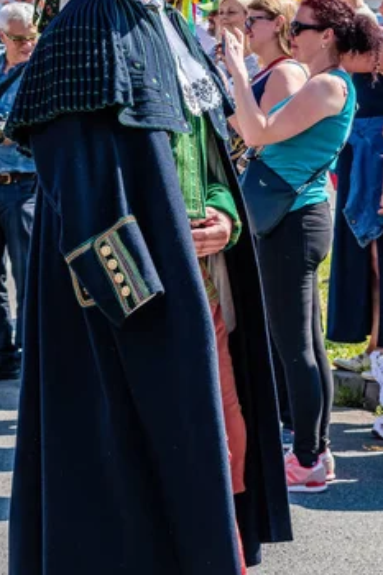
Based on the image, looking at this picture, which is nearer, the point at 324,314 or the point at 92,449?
the point at 92,449

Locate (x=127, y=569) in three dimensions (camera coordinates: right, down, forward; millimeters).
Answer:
(-155, 683, 3504)

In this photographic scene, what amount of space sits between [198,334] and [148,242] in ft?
0.83

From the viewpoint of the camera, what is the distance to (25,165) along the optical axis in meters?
7.49

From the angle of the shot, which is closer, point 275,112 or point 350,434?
point 275,112

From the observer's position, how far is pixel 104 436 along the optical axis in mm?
3515

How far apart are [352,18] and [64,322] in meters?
2.35

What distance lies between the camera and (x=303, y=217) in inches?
213

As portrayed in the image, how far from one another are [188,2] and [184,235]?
21.9 ft

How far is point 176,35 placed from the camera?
389 centimetres

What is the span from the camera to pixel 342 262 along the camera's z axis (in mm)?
7043

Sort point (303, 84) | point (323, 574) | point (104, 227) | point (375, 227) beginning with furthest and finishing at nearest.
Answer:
1. point (375, 227)
2. point (303, 84)
3. point (323, 574)
4. point (104, 227)

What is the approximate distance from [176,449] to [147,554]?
0.27 m

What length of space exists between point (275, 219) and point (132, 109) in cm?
192

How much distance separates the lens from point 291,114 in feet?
17.2

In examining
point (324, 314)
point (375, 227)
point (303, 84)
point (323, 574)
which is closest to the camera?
point (323, 574)

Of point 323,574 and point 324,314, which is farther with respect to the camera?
point 324,314

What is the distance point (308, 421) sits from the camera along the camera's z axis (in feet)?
17.7

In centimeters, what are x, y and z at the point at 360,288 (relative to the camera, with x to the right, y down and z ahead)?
(83, 0, 701)

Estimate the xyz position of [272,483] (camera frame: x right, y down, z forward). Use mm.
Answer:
(219, 535, 3919)

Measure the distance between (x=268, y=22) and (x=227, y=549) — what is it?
2907 mm

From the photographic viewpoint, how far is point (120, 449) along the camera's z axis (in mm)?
3491

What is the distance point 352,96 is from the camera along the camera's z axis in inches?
213
